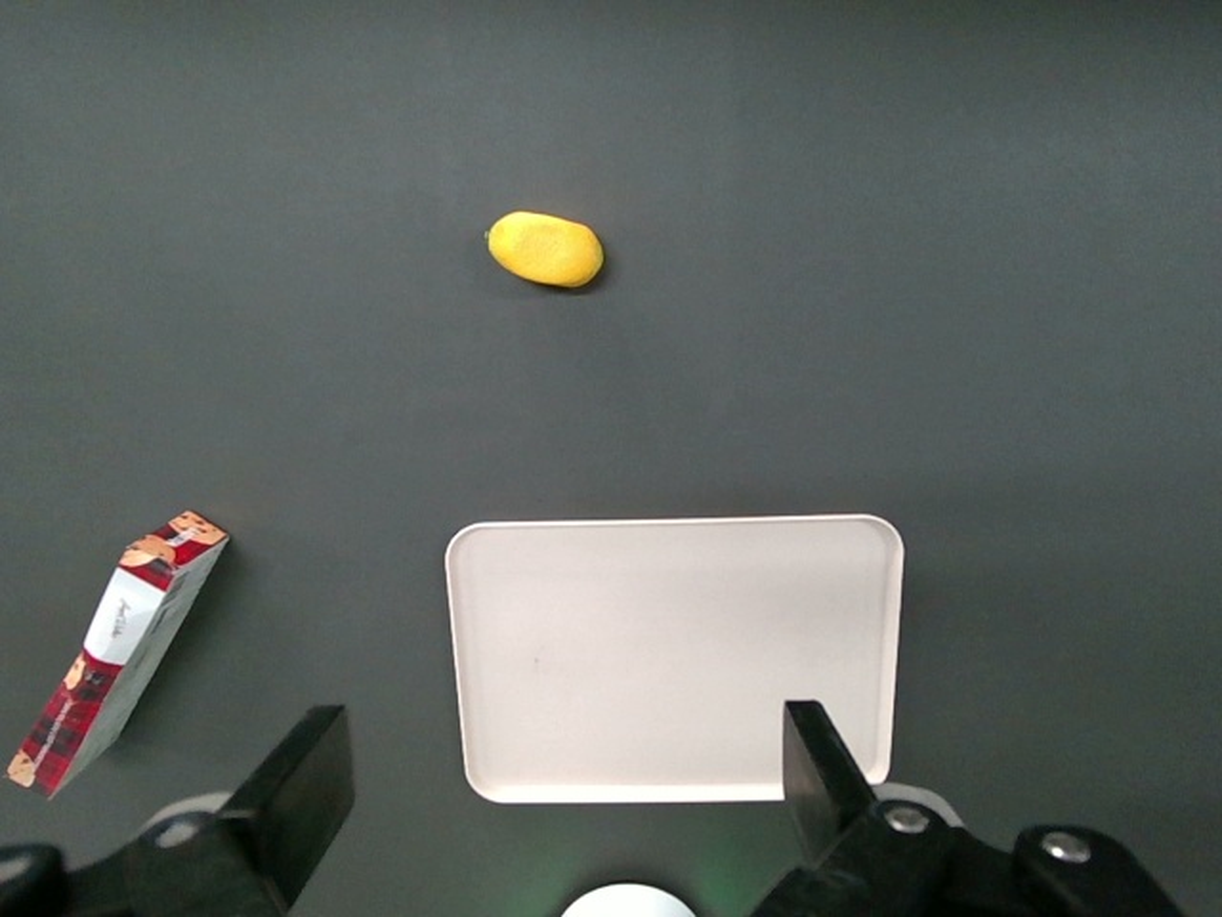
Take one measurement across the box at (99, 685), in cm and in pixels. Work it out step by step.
True span ≈ 24.4 cm
Endpoints: (41, 793), (193, 513)
Apparent span = √((193 - 41)² + (793 - 513)²) = 319 px
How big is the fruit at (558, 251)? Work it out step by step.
True span ≈ 8.9 cm
Endpoints: (485, 237), (605, 261)
Apparent span = √((605 - 485)² + (261 - 237)²) = 122 px
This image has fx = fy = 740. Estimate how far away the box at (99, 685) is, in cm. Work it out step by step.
Depth = focal length × true span / apparent span = 740 × 24.4 / 319 = 56.6 cm
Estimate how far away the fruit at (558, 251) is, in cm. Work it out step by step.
Depth = focal length × true span / apparent span = 740 × 8.9 / 122 = 54.0 cm
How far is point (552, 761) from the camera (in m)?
0.661
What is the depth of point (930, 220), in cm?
55.2
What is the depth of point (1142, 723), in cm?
64.1
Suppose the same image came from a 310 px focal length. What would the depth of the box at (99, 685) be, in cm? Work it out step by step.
Depth = focal length × true span / apparent span = 310 × 24.4 / 319 = 23.7 cm
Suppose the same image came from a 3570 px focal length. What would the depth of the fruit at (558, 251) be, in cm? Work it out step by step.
Depth = focal length × true span / apparent span = 3570 × 8.9 / 122 = 260.4 cm
